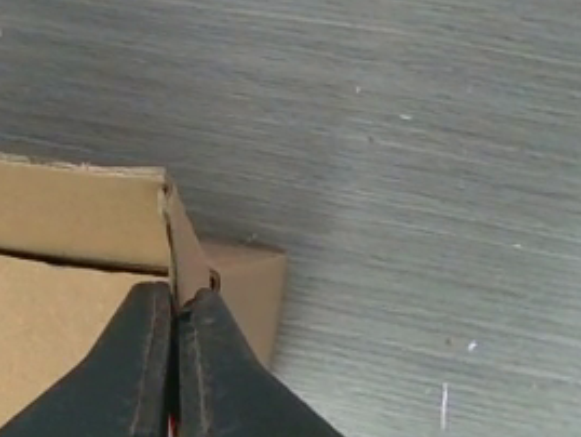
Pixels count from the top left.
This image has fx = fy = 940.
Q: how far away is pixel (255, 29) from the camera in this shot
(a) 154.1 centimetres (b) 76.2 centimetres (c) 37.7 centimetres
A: (c) 37.7 centimetres
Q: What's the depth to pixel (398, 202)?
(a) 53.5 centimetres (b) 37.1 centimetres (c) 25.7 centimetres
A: (b) 37.1 centimetres
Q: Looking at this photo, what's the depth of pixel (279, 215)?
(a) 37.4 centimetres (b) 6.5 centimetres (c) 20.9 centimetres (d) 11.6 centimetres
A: (a) 37.4 centimetres
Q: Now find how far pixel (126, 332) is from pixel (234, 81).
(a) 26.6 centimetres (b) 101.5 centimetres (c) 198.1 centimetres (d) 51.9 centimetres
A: (a) 26.6 centimetres
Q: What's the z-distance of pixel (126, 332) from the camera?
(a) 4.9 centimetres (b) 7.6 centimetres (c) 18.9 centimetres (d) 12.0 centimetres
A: (d) 12.0 centimetres
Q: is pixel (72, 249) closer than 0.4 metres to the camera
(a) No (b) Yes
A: (b) Yes
